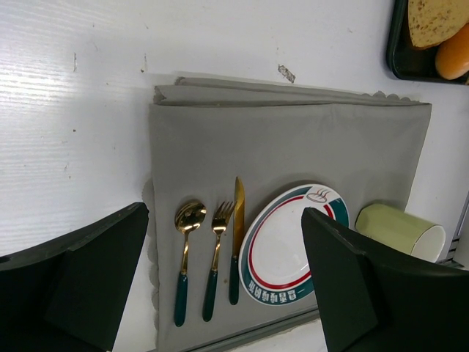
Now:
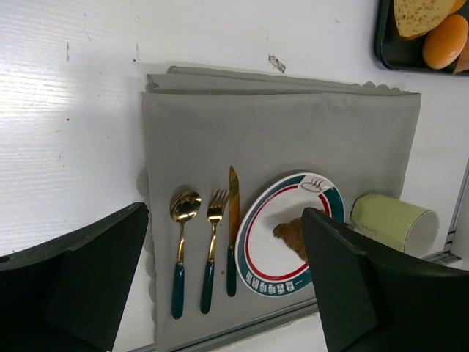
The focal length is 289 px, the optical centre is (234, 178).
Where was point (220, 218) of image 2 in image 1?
[224, 228]
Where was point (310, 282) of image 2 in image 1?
[312, 291]
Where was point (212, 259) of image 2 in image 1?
[215, 269]
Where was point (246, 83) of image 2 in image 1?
[255, 94]
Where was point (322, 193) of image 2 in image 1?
[328, 203]
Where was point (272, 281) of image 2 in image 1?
[275, 289]
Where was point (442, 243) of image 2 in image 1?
[446, 252]
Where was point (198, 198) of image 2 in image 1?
[203, 209]
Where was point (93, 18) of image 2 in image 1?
[101, 28]
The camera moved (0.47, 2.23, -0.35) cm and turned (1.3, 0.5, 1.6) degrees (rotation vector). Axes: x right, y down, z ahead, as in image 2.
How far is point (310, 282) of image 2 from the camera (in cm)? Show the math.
Same point in image 1: (312, 291)
Lens distortion: small
Without the rotation = (312, 291) rotated by (-1.3, -0.5, -1.6) degrees = (313, 296)
Parallax in y = 296 - 282 = 14 px
Pixels from centre = 296 - 178 = 118 px
Depth = (focal length × move down - pixels from centre × move ahead) / parallax = (289 × 2.23 - 118 × (-0.35)) / 14 = (644.47 - (-41.3)) / 14 = 685.77 / 14 = 49.0 cm
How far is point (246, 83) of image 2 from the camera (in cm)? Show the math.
Same point in image 1: (255, 94)
Lens distortion: small
Without the rotation = (255, 94) rotated by (-1.3, -0.5, -1.6) degrees = (250, 101)
Parallax in y = 101 - 83 = 18 px
Pixels from centre = 101 - 178 = -77 px
Depth = (focal length × move down - pixels from centre × move ahead) / parallax = (289 × 2.23 - (-77) × (-0.35)) / 18 = (644.47 - 26.95) / 18 = 617.52 / 18 = 34.3 cm
